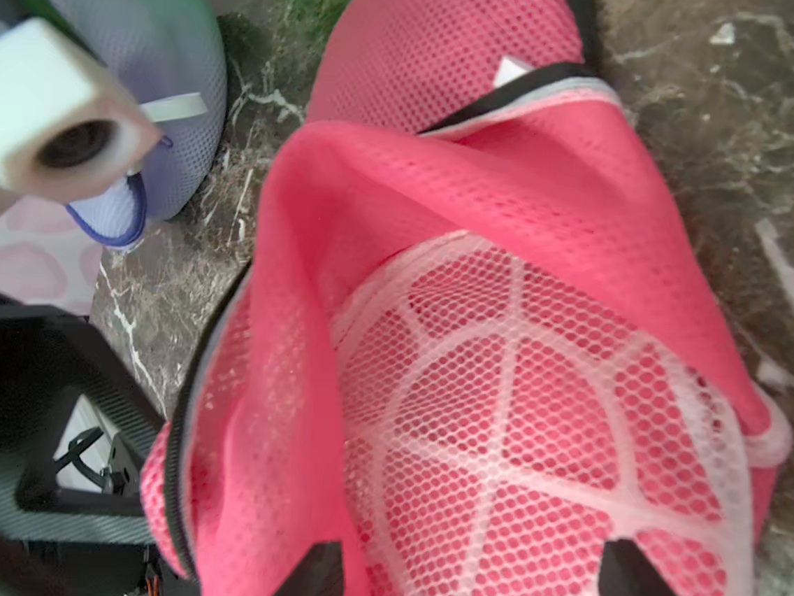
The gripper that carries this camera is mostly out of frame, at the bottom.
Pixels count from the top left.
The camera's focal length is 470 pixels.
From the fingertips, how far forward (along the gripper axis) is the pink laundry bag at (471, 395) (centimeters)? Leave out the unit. 6.0
